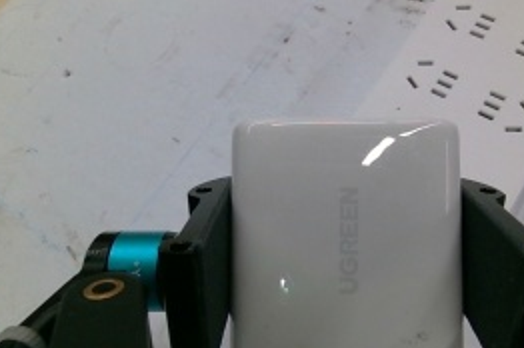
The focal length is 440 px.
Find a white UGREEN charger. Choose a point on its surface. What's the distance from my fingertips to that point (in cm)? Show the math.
Where the fingertips would meet: pixel (339, 234), depth ≈ 11.4 cm
White UGREEN charger: pixel (347, 187), depth ≈ 7.7 cm
Forward = object depth − fingertip depth = 7.7 − 11.4 = -3.7 cm
Right of the fingertips ≈ -0.2 cm
Down from the fingertips ≈ -1.1 cm
Straight-line distance = √(forward² + right² + down²) = √((-3.7)² + (-0.2)² + (-1.1)²) = 3.9 cm
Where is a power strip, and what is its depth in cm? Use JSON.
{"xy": [487, 71], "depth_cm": 21.8}
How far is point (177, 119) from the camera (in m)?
0.268
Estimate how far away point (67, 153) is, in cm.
27.0
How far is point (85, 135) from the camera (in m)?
0.273
